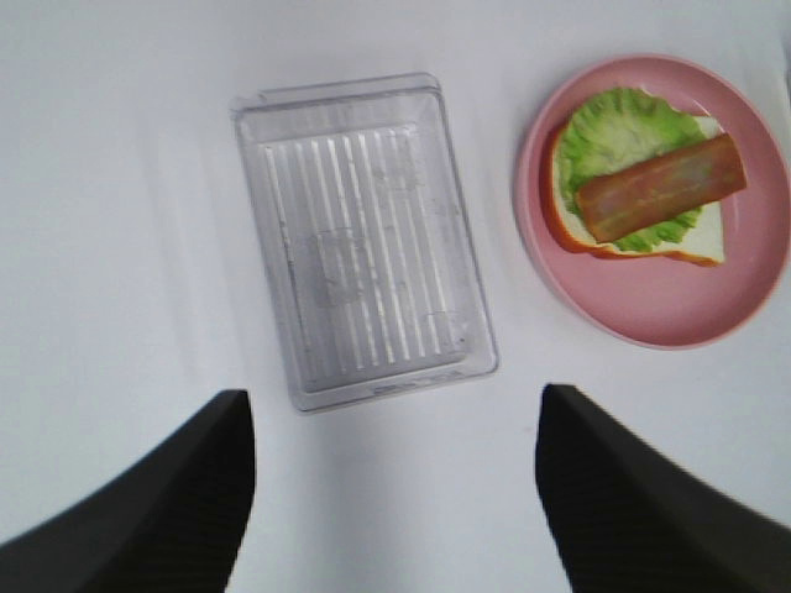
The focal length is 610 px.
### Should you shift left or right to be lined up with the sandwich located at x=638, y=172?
right

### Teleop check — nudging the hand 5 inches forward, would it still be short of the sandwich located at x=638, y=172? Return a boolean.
true

